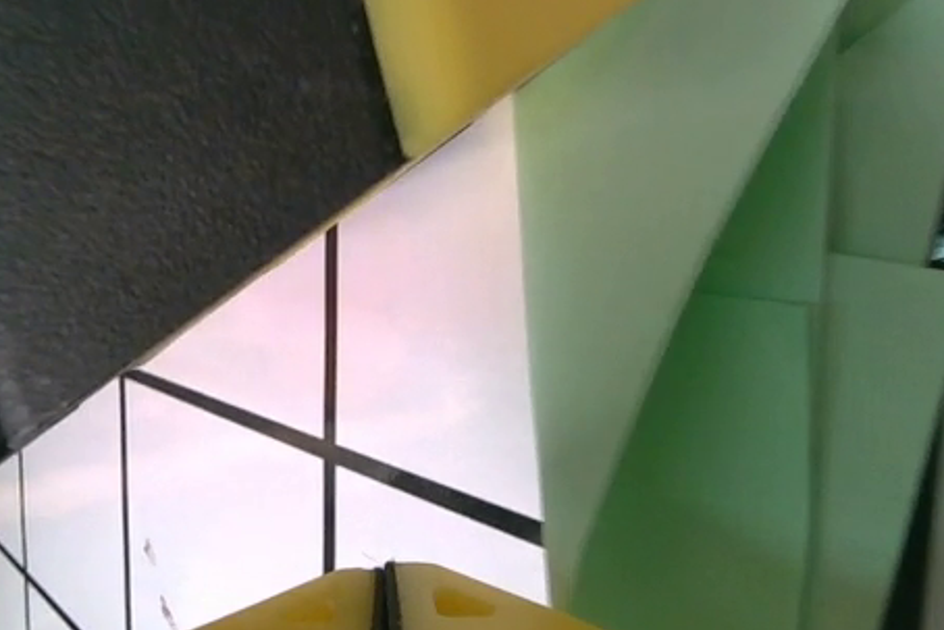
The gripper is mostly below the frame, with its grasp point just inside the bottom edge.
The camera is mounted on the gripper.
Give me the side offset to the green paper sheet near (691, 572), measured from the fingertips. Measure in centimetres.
3.8 centimetres right or so.
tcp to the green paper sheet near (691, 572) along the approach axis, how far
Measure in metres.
About 0.009 metres along the axis.
